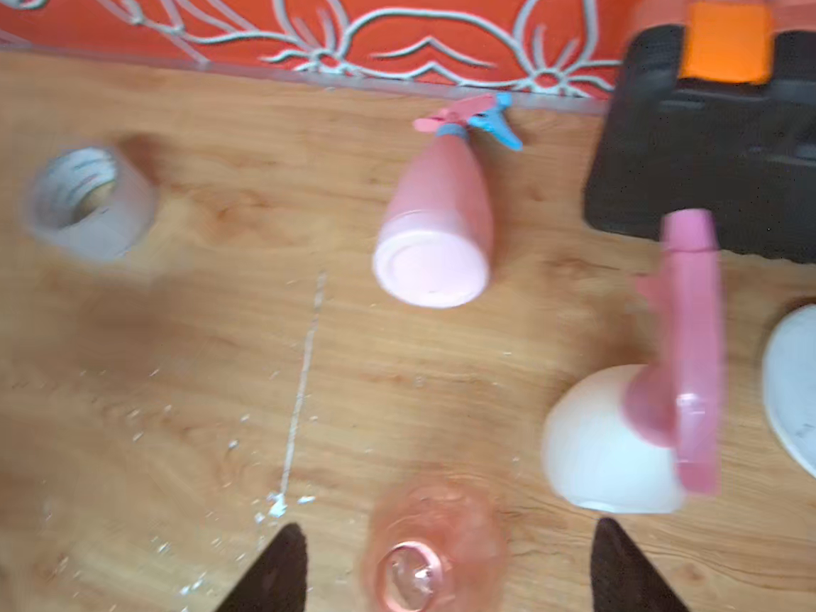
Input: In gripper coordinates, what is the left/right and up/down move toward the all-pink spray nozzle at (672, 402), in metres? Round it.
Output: The alignment correction needed for the all-pink spray nozzle at (672, 402) in the tool frame is 0.07 metres to the right and 0.02 metres down.
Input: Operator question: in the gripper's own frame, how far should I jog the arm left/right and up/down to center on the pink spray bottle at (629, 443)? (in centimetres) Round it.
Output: To line the gripper up with the pink spray bottle at (629, 443) in its own frame, it should move 8 centimetres to the right and 7 centimetres down.
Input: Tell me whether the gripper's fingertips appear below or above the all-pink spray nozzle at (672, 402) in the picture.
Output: The gripper's fingertips appear below the all-pink spray nozzle at (672, 402) in the picture.
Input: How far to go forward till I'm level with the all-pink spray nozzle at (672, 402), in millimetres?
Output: The all-pink spray nozzle at (672, 402) is 65 millimetres ahead.
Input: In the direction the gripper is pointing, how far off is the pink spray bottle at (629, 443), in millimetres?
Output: 102 millimetres along the approach axis.
